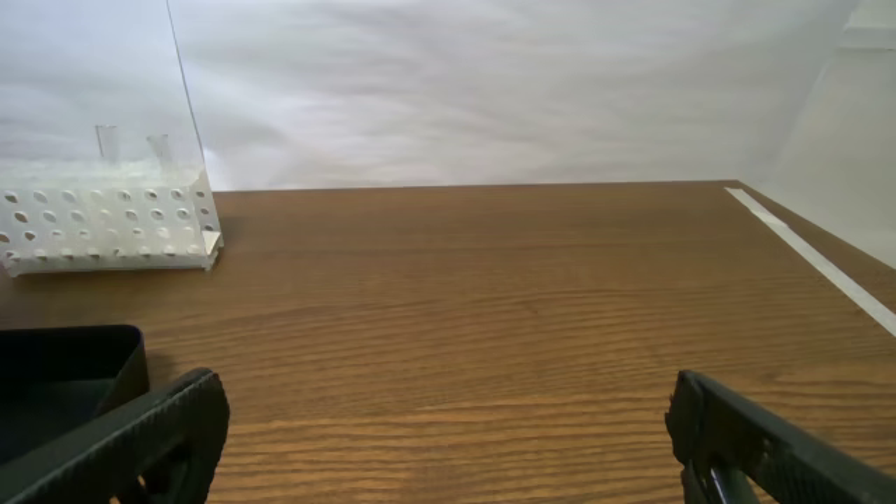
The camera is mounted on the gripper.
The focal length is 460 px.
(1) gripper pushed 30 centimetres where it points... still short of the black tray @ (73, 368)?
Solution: No.
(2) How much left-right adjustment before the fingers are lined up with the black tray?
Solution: That's 26.8 centimetres to the left.
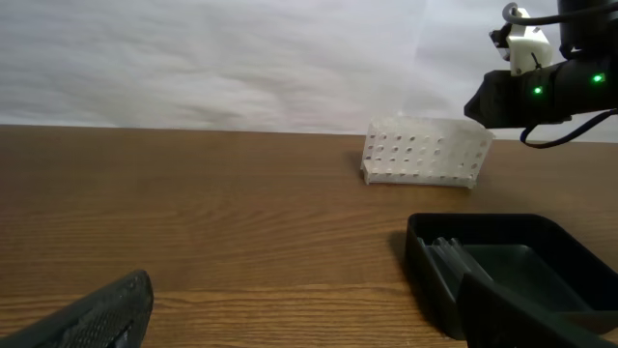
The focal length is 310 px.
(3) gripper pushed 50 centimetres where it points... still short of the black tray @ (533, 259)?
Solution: No.
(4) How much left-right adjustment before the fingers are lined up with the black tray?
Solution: That's 26.7 centimetres to the right.
